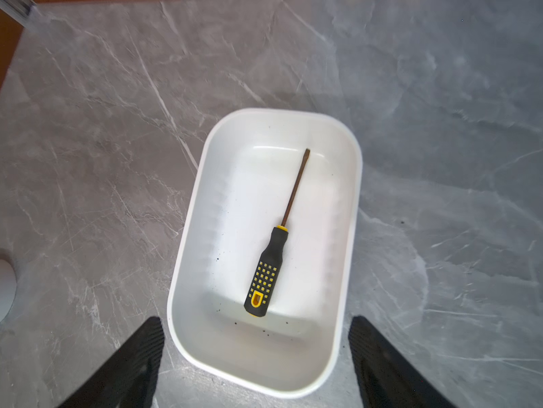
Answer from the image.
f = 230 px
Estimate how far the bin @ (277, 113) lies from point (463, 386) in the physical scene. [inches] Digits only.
12.4
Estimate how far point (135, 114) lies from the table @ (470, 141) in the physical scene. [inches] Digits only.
18.2
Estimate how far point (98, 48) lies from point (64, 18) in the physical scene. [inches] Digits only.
5.0
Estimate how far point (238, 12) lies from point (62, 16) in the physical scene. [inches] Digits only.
15.0
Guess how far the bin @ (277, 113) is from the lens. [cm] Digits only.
24.5
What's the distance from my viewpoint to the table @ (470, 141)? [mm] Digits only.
269
